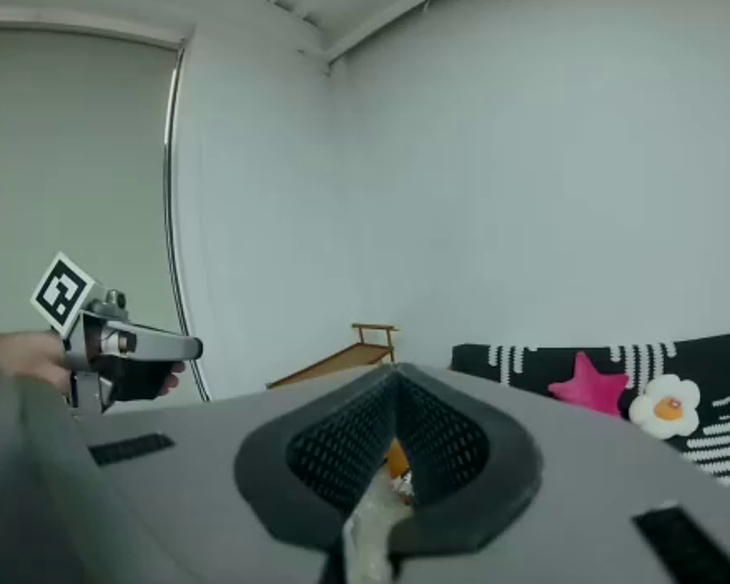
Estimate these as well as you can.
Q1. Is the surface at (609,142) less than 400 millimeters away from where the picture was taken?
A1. no

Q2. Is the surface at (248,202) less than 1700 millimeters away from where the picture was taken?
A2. yes

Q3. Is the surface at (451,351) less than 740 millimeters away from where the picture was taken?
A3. no

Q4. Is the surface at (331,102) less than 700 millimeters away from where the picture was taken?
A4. no

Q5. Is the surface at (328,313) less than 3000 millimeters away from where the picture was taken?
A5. yes

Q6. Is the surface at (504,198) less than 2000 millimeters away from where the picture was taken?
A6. yes

